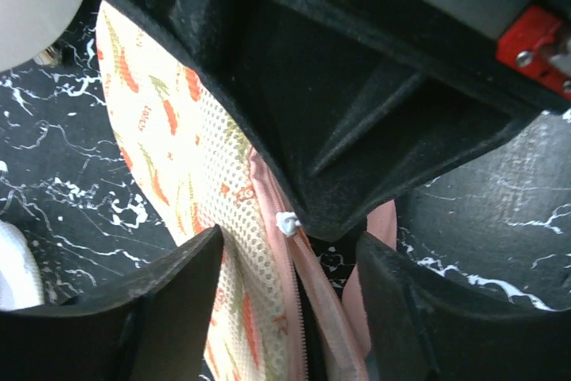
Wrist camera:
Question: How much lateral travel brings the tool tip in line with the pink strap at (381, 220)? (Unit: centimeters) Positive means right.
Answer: 5.0

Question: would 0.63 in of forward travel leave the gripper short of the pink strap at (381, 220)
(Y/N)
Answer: Y

